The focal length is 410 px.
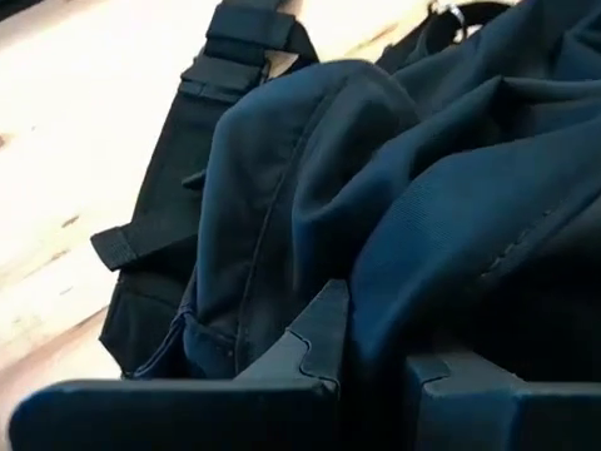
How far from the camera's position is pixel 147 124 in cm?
28.0

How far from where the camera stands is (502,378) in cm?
5.8

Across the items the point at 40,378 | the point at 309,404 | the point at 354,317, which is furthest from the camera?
the point at 40,378

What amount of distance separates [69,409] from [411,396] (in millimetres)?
48

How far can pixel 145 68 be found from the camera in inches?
11.45

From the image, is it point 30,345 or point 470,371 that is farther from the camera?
point 30,345

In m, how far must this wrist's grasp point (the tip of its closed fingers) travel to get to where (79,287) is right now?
0.21

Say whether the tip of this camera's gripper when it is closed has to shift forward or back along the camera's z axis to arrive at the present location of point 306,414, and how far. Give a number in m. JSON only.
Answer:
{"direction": "back", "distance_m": 0.075}

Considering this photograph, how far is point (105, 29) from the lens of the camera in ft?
0.98

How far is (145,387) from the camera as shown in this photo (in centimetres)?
3.4

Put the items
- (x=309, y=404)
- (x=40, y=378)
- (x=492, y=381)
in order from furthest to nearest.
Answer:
(x=40, y=378) → (x=492, y=381) → (x=309, y=404)

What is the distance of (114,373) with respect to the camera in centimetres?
24.2

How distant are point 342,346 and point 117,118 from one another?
26.8cm

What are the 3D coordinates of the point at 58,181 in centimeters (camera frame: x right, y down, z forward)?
(-16.0, -2.9, 27.3)

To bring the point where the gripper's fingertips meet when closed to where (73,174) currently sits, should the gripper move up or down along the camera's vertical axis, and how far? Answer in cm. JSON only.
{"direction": "up", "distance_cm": 5.4}

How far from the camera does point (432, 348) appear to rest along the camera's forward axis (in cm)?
6.8

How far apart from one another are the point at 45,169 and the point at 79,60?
8.3 centimetres

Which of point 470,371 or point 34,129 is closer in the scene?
point 470,371

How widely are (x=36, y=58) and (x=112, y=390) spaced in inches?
13.39

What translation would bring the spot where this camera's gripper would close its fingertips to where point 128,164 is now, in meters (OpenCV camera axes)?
(-0.129, -0.060, 0.165)

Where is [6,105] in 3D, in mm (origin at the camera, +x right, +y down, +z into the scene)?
(-203, -83, 286)

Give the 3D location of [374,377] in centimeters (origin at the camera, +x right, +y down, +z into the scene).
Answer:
(1.4, 2.9, 7.5)

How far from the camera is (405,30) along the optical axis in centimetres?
29.4

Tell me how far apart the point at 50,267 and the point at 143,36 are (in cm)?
17.3

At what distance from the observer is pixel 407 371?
0.06 meters

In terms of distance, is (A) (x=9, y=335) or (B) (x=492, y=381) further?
(A) (x=9, y=335)

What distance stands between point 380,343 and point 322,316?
0.01 metres
